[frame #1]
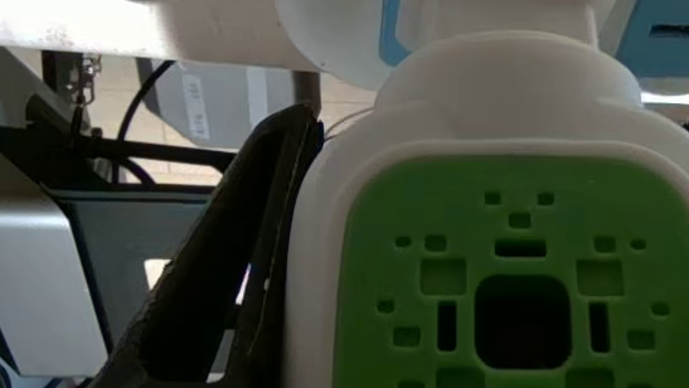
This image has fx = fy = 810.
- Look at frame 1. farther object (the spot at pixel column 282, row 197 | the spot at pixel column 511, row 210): the spot at pixel column 282, row 197
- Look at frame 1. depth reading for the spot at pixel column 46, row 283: 41.5 cm
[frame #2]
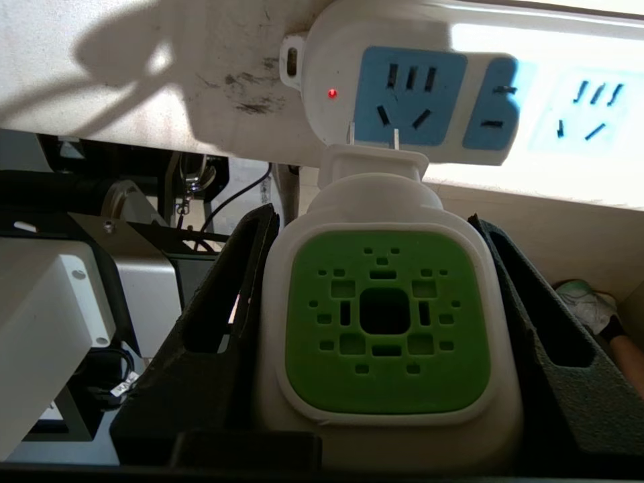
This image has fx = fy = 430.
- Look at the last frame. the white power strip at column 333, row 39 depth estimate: 15.2 cm
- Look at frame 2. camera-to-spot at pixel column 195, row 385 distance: 7.5 cm
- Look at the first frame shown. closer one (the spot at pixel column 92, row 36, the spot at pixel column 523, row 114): the spot at pixel column 523, row 114
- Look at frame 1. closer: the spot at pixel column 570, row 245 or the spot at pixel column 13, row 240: the spot at pixel column 570, row 245
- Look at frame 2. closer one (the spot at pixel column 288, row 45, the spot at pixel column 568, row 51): the spot at pixel column 568, row 51
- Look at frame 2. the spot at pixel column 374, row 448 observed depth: 7.2 cm
